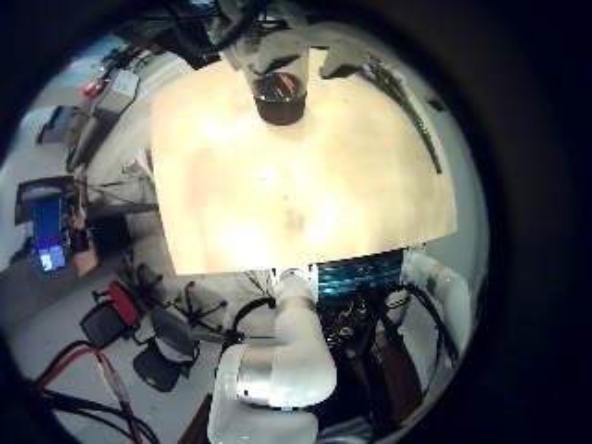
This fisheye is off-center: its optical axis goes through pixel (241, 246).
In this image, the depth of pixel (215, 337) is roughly 4.9 ft.
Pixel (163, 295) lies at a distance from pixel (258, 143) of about 6.2 ft.
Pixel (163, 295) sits 5.2 ft from the camera.
